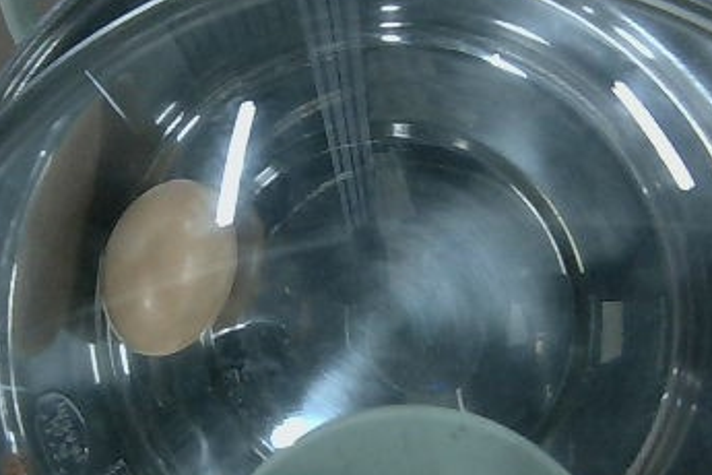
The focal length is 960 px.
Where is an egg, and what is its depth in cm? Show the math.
Pixel: (170, 257)
Edge pixels: (168, 182), (168, 354)
Size in pixels = 354 − 182 = 172 px
Physical size ≈ 4.9 cm
Distance from the camera = focal length × physical size ÷ size in pixels = 960 × 4.9 ÷ 172 = 27.3 cm
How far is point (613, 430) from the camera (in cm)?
27.5
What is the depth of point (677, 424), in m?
0.264
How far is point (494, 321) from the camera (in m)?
0.279
